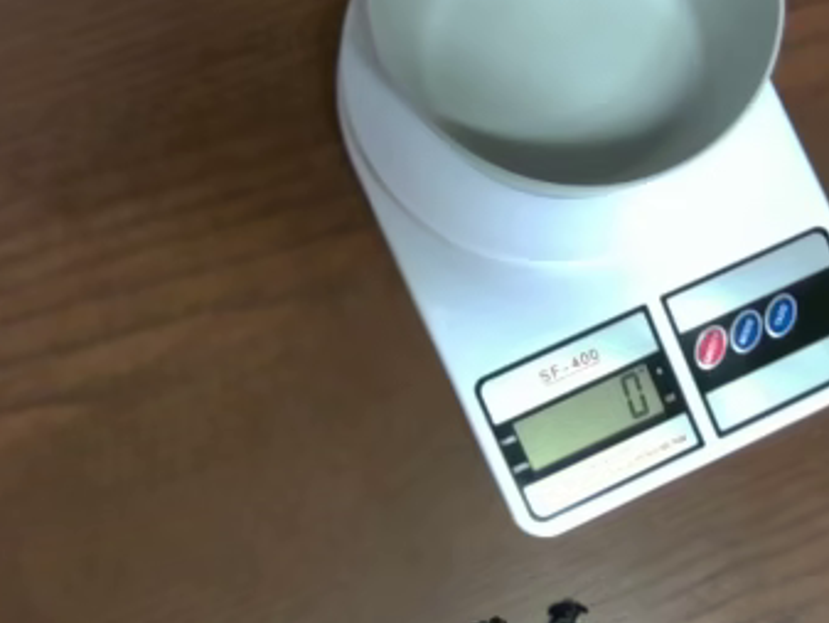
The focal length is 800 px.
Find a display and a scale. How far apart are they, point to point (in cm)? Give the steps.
Display: pixel (613, 405), depth: about 28.5 cm
Scale: pixel (645, 313), depth: about 28.6 cm
Offset in the image plane: about 3.4 cm
Depth offset = 28.6 - 28.5 = 0.1 cm
Distance = sqrt(offset in the image plane^2 + depth offset^2) = sqrt(3.4^2 + 0.1^2) = 3.4 cm
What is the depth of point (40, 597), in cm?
28.2
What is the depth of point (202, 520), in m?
0.289
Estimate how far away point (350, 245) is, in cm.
30.0
